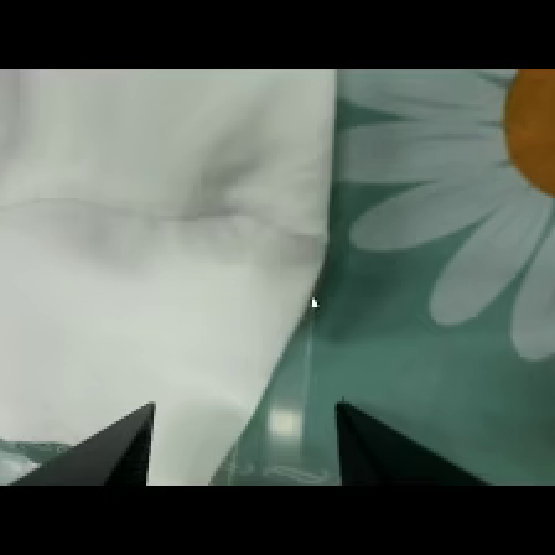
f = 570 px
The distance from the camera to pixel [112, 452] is 0.151 m.
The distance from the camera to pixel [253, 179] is 0.162 m.
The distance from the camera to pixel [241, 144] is 0.155 m.
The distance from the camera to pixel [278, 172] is 0.158 m.
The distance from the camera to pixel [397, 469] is 0.143 m.
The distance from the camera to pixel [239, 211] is 0.170 m.
